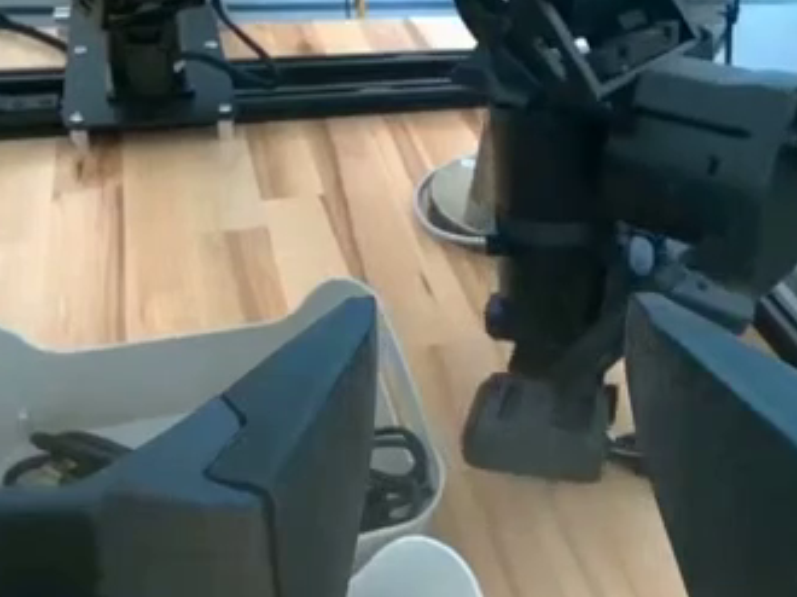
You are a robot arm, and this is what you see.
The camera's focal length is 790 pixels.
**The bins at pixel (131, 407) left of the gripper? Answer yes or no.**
Yes.

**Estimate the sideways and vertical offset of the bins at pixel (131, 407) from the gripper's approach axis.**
0.162 m left and 0.180 m down.

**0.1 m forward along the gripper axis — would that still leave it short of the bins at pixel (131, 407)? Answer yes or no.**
Yes.

